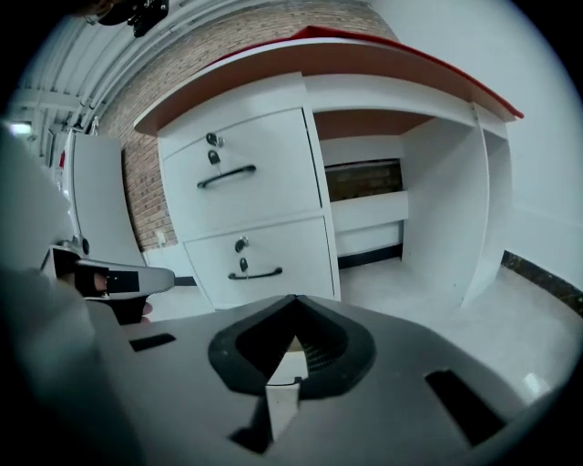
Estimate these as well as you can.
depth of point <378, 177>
Roughly 71.7 centimeters.

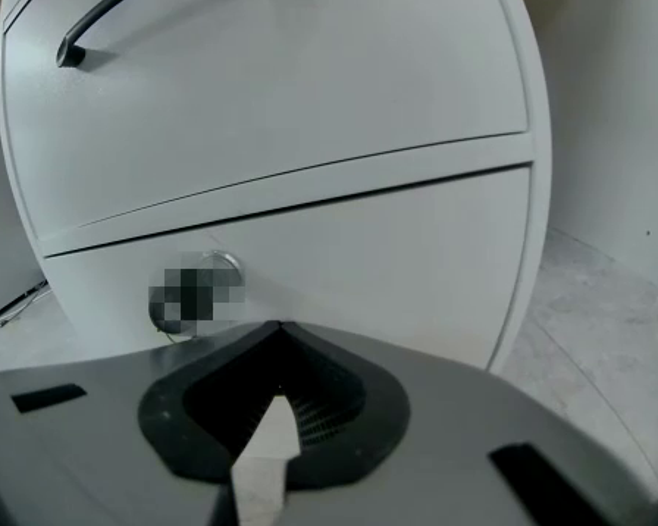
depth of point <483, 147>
Roughly 7.5 centimeters.

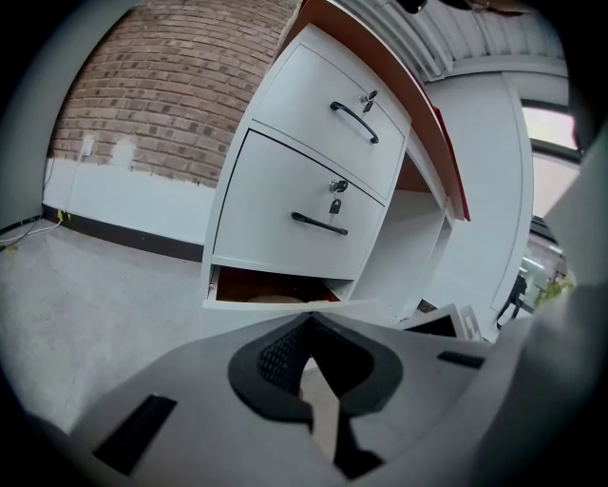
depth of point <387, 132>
Roughly 23.4 centimeters.

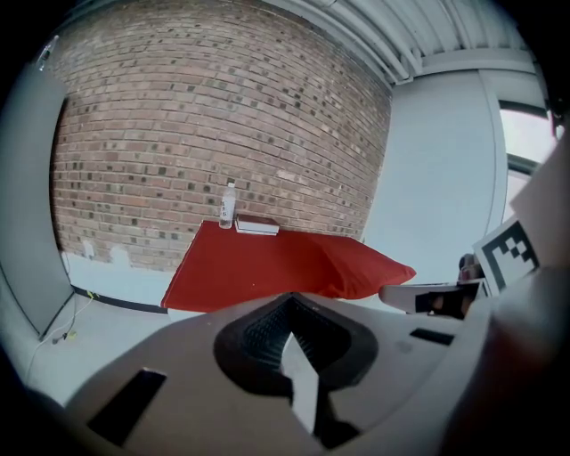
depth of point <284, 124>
Roughly 68.8 centimeters.

